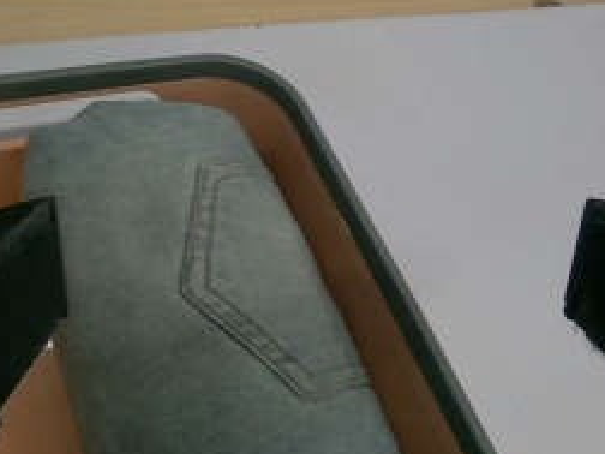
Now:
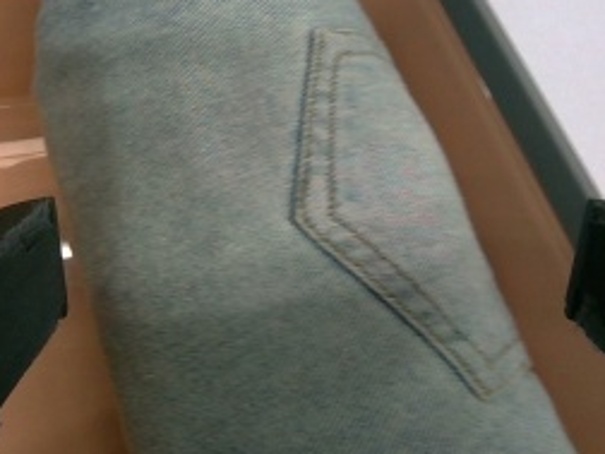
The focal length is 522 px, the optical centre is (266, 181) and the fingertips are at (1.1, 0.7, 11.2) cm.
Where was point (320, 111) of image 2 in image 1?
[203, 219]
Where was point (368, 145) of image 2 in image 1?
[237, 238]
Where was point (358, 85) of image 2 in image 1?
[233, 198]
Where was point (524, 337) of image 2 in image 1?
[364, 363]
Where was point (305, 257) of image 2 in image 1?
[187, 315]
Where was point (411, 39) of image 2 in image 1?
[285, 158]
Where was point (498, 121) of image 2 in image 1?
[337, 215]
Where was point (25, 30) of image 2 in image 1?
[14, 176]
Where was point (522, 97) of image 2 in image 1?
[347, 200]
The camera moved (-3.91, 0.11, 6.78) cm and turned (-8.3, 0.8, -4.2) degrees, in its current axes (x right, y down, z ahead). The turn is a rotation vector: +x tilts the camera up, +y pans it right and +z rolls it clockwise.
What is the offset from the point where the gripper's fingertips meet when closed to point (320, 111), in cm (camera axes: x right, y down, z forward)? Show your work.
Same point in image 1: (203, 219)
Lens distortion: small
Corrected for the turn = (203, 219) rotated by (8.3, -0.8, 4.2) degrees = (196, 138)
Shift in x = 196 - 320 = -124 px
Pixels from centre = 196 - 266 = -70 px
Depth = (focal length * move right - pixels from centre * move ahead) / shift = (522 * (-3.91) - (-70) * 6.78) / (-124) = (-2041.02 - (-474.6)) / (-124) = -1566.42 / (-124) = 12.6 cm
Right of the camera = (x - centre x) * depth / focal length = (320 - 266) * 12.6 / 522 = 1.3 cm
Down from the camera = (y - centre y) * depth / focal length = (111 - 181) * 12.6 / 522 = -1.7 cm
From the fingertips = (right, down, depth) - fingertips = (1.3, -1.7, 12.6) - (1.1, 0.7, 11.2) = (0.2, -2.4, 1.4) cm
Between the fingers? no
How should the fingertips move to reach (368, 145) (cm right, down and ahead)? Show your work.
Same point in image 1: (237, 238)
Lens distortion: small
Corrected for the turn = (237, 238) rotated by (8.3, -0.8, 4.2) degrees = (229, 160)
Shift in x = 229 - 368 = -139 px
Pixels from centre = 229 - 266 = -37 px
Depth = (focal length * move right - pixels from centre * move ahead) / shift = (522 * (-3.91) - (-37) * 6.78) / (-139) = (-2041.02 - (-250.86)) / (-139) = -1790.16 / (-139) = 12.9 cm
Right of the camera = (x - centre x) * depth / focal length = (368 - 266) * 12.9 / 522 = 2.5 cm
Down from the camera = (y - centre y) * depth / focal length = (145 - 181) * 12.9 / 522 = -0.9 cm
From the fingertips = (right, down, depth) - fingertips = (2.5, -0.9, 12.9) - (1.1, 0.7, 11.2) = (1.4, -1.6, 1.7) cm
Between the fingers? no
